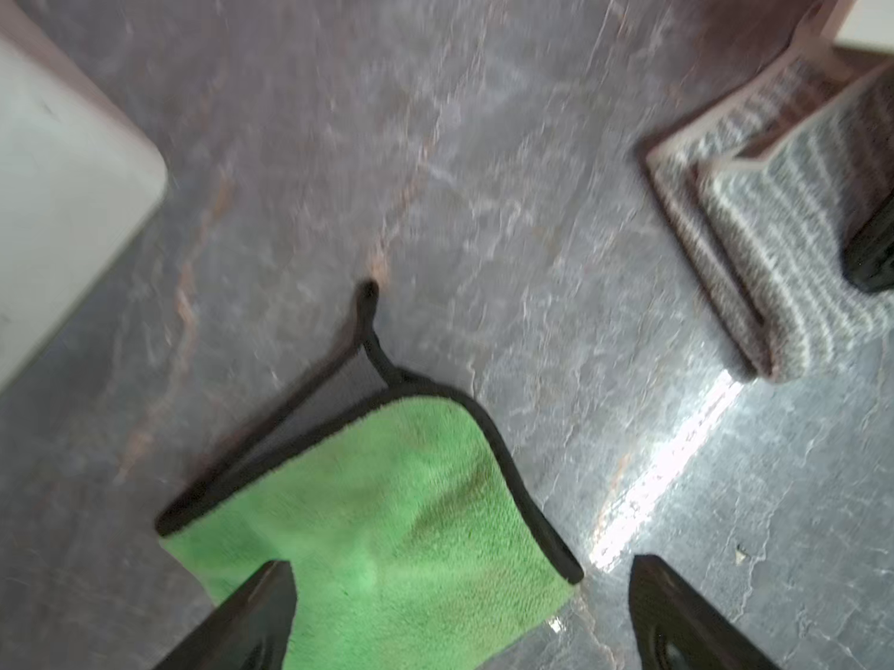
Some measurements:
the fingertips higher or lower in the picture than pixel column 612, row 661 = Higher.
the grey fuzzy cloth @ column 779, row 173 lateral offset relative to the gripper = Right: 17.0 centimetres.
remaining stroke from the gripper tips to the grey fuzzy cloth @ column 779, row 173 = 16.8 centimetres.
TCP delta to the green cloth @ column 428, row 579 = Left: 1.6 centimetres, down: 8.4 centimetres, forward: 5.7 centimetres.
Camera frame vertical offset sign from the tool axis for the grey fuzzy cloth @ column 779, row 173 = Up.
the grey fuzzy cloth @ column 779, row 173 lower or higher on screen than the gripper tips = Higher.
